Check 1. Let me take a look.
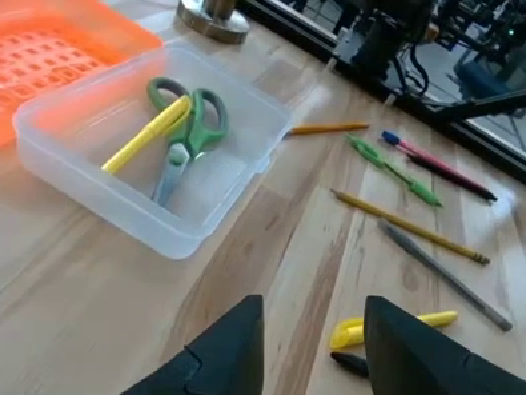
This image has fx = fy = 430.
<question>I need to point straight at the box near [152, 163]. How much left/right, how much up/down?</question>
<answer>10.7 cm to the left / 0.2 cm up</answer>
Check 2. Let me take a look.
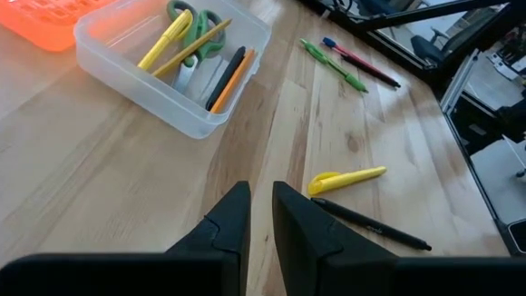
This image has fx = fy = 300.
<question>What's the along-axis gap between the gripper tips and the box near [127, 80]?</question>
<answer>13.0 cm</answer>
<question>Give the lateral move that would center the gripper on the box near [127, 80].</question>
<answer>9.5 cm to the left</answer>
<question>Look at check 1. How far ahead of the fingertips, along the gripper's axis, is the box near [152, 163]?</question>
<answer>22.8 cm</answer>
